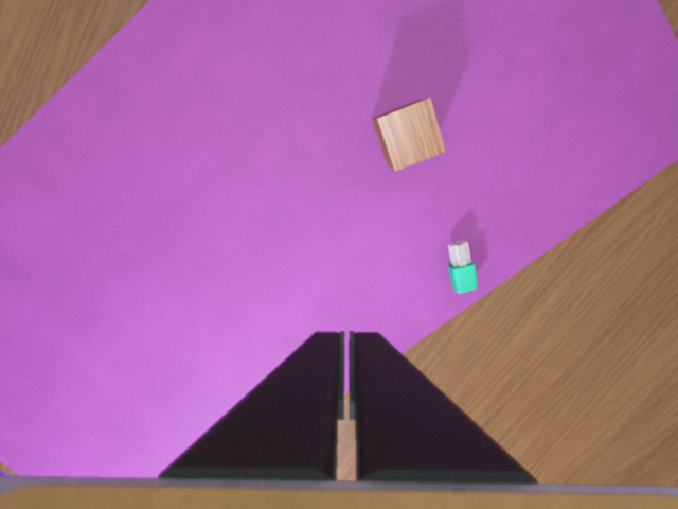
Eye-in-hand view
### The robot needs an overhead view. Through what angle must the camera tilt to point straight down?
18°

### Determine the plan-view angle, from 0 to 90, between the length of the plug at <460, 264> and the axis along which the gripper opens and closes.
76°

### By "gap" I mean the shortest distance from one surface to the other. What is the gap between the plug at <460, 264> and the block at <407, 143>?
6.2 centimeters

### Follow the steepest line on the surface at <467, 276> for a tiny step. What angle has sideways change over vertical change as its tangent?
90°

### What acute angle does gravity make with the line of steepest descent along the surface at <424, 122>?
90°

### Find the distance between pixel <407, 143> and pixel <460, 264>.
9.0 centimeters

